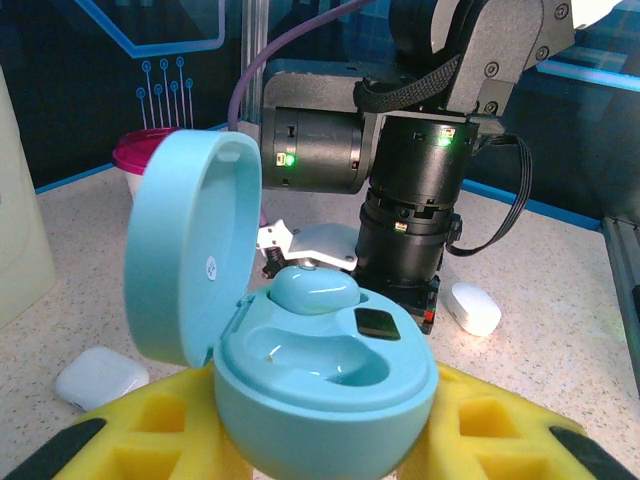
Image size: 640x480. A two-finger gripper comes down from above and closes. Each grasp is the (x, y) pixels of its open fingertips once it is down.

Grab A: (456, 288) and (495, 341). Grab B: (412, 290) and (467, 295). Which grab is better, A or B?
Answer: A

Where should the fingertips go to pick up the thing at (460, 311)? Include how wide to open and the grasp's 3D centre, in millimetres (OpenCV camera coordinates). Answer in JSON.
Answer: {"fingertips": [[432, 308], [503, 313]], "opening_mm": 78, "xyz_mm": [157, 76, 409]}

